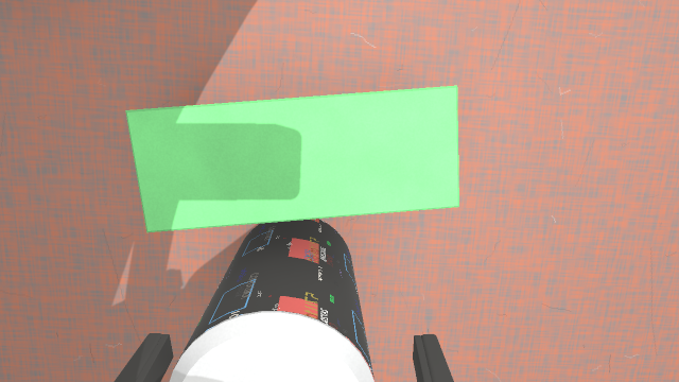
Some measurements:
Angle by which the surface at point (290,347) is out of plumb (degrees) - 90°
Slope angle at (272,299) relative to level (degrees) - 90°
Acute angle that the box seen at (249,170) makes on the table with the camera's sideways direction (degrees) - 4°
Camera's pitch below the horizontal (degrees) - 78°
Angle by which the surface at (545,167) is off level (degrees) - 0°
